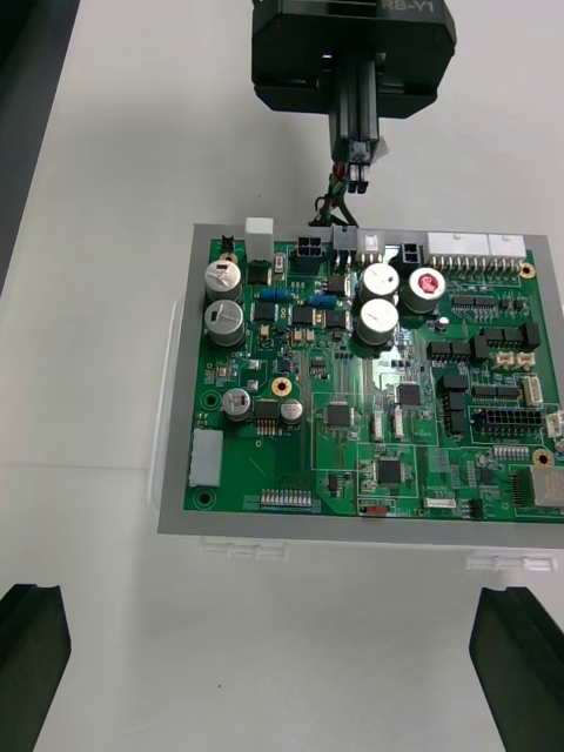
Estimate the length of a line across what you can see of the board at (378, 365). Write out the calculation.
Actual span ≈ 13.0 cm
Edges: (373, 516), (382, 250)
Span in pixels = √((382 − 373)² + (516 − 250)²) = 266 px
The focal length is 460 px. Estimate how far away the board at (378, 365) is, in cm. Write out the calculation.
Distance = focal length × actual span ÷ span in pixels = 460 × 13.0 ÷ 266 = 22.5 cm
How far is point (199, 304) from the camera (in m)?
0.233
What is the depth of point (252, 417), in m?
0.212
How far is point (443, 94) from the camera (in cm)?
50.2
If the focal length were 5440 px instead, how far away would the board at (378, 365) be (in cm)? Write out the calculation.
Distance = focal length × actual span ÷ span in pixels = 5440 × 13.0 ÷ 266 = 265.9 cm
